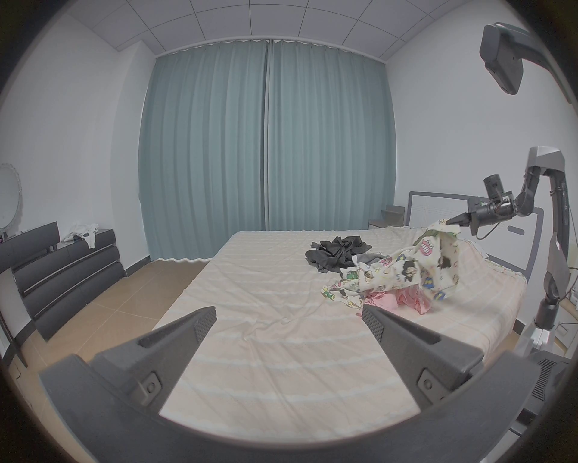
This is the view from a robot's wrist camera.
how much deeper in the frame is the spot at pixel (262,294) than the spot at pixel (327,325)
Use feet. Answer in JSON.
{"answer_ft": 0.5}
